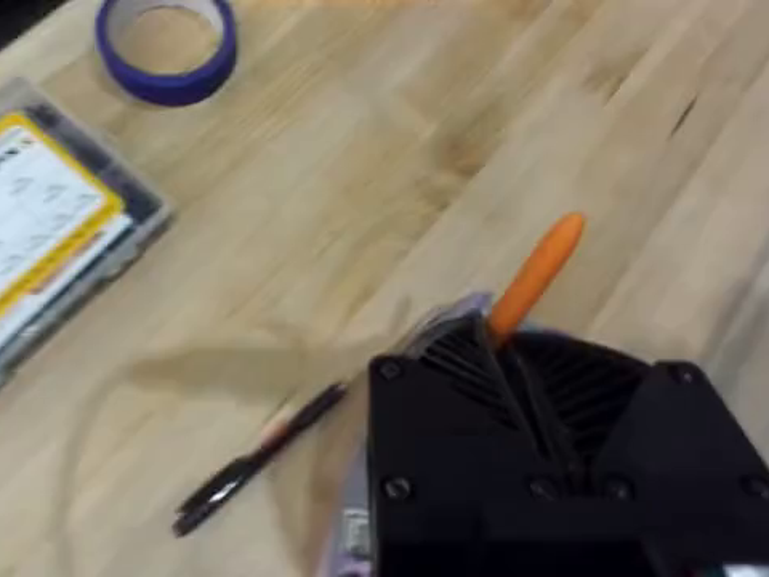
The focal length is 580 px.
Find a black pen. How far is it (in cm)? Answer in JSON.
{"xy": [215, 491], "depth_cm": 35.0}
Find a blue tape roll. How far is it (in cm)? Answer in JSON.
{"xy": [183, 88], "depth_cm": 40.6}
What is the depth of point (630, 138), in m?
0.47
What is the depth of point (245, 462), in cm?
35.9
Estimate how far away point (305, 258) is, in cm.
40.6
